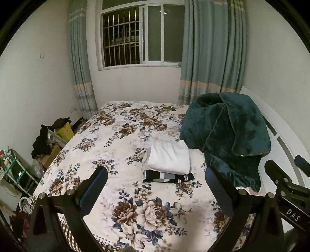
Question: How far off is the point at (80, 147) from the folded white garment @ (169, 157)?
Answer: 0.832 metres

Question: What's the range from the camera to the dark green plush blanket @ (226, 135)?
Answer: 0.838 metres

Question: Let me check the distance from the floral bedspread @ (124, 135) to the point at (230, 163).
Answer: 0.946 metres

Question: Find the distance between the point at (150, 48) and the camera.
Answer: 1.477 metres

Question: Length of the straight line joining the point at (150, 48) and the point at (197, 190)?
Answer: 1.852 metres

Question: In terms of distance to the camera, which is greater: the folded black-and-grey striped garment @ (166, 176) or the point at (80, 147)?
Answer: The point at (80, 147)

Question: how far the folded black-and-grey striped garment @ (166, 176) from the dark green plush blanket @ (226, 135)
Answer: 0.581 metres

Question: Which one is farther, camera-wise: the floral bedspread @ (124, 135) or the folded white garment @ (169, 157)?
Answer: The floral bedspread

